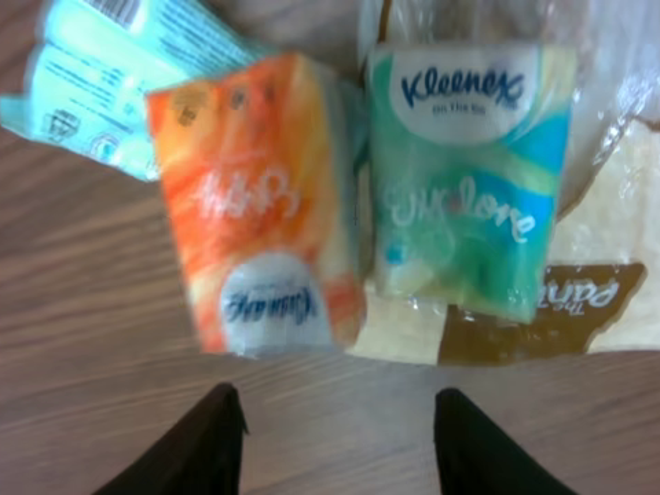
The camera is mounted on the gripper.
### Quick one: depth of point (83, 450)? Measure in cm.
Roughly 25 cm from the viewpoint.

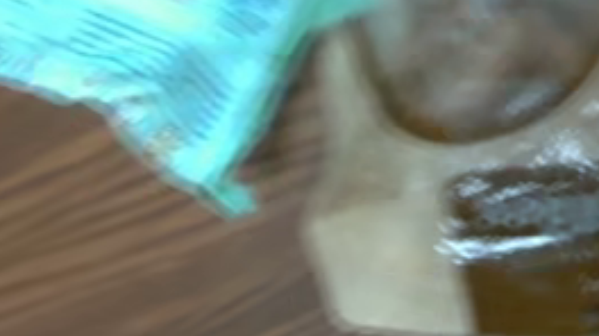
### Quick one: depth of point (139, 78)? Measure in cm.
Roughly 21 cm from the viewpoint.

